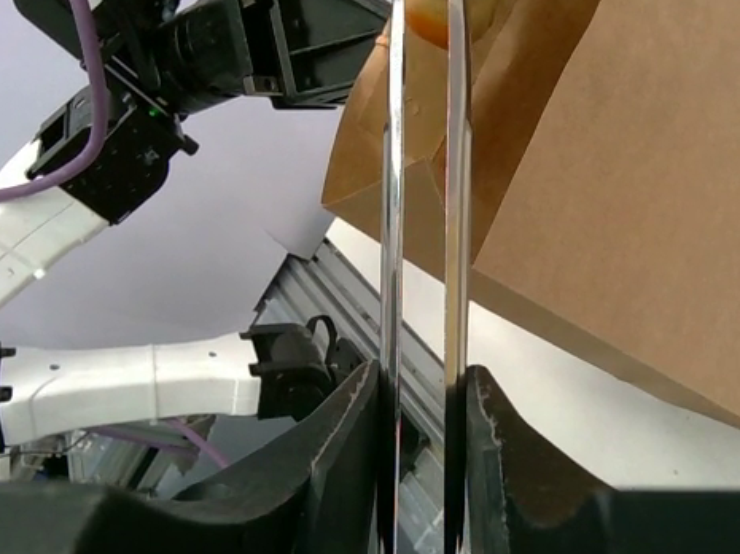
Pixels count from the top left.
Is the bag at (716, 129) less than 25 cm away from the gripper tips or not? yes
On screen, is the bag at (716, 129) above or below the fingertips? above
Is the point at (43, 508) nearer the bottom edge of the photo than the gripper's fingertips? yes
